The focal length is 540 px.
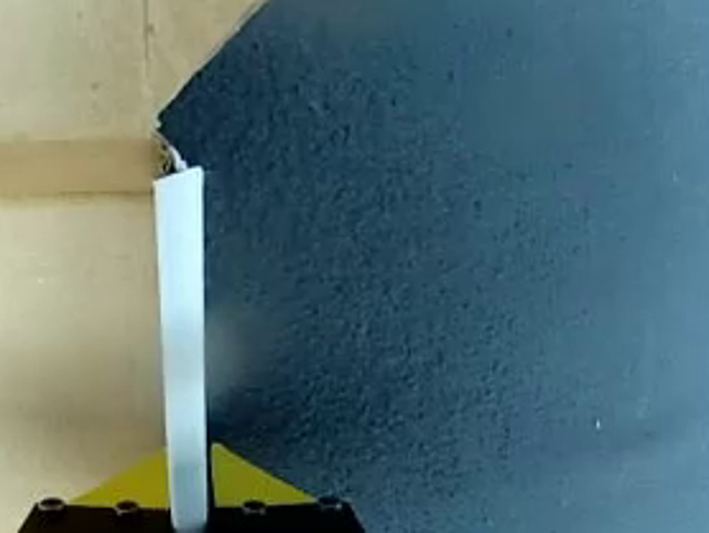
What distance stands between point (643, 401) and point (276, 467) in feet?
0.345

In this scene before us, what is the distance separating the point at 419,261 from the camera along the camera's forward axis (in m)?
0.111

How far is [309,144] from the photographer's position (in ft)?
0.334

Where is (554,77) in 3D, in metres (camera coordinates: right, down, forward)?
(0.049, -0.042, 0.115)

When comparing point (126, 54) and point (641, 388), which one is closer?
point (126, 54)

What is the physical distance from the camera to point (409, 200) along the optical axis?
4.28 inches

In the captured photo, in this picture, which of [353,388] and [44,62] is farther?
[353,388]

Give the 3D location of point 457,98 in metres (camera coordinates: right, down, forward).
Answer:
(0.023, -0.035, 0.109)

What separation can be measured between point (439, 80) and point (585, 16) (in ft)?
0.158

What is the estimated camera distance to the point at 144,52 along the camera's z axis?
9.1 cm

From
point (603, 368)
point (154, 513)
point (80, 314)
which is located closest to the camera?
point (154, 513)

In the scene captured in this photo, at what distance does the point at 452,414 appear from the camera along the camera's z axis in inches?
4.67

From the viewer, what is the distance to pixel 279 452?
10.9cm

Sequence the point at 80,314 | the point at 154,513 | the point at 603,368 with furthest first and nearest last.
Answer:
the point at 603,368, the point at 80,314, the point at 154,513

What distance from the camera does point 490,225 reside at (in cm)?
11.4

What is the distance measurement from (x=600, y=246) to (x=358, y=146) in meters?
0.066

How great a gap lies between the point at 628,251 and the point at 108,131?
12.5cm

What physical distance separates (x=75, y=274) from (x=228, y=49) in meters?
0.053

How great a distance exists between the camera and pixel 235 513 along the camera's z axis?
78 mm

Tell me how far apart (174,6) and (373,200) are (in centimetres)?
5.5

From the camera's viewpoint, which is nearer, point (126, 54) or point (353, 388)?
point (126, 54)

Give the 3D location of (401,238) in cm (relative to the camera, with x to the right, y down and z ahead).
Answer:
(1.0, -0.6, 10.9)

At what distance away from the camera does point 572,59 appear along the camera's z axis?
116 millimetres
